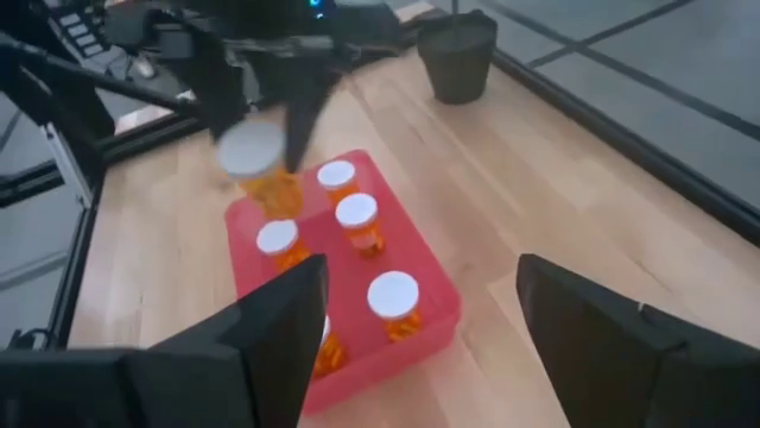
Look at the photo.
How far to go forward till I'm level with the white cap located at <394, 289>?
a) 5 inches b) 8 inches
-> b
Forward distance along the gripper's axis, fingertips to the red basket located at <378, 357>?
a) 34 inches b) 6 inches c) 19 inches d) 11 inches
-> b
in gripper-cam coordinates, is the red basket located at <378, 357> an up move or a down move?
a) up b) down
-> b
What's the approach-axis offset to the pill bottle located at <252, 143> from the fingertips?
a) 13 inches b) 6 inches c) 55 inches d) 26 inches
-> b
How far do I need to slide sideways to line up with the pill bottle located at <252, 143>?
a) left by 4 inches b) right by 4 inches
-> a
In its own camera frame, must the tool tip rise or drop to point straight at the white cap located at <394, 289>?
a) up b) down
-> b
